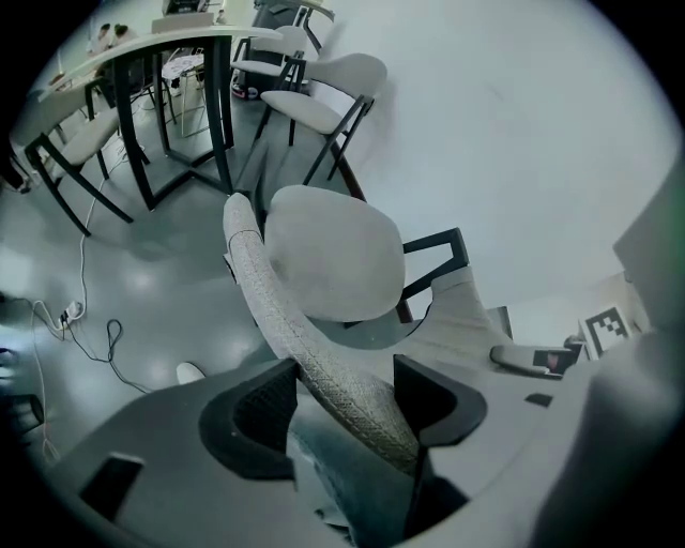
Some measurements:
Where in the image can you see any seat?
[332, 263]
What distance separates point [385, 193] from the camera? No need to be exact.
35 in
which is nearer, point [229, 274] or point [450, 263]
point [450, 263]
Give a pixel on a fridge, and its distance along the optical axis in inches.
not in frame
